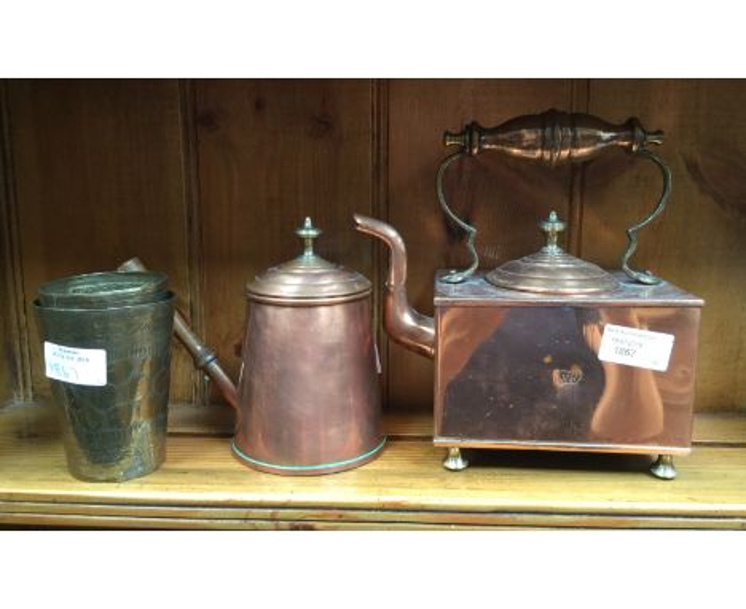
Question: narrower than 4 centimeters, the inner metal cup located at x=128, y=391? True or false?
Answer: False.

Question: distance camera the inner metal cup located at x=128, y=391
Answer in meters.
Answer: 0.879

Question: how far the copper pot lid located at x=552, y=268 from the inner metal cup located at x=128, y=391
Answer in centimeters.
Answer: 34.4

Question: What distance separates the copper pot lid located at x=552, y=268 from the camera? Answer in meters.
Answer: 0.897

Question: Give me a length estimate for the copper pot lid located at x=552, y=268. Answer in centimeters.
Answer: 10.0

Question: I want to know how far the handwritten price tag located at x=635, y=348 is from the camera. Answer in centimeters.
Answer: 86.7

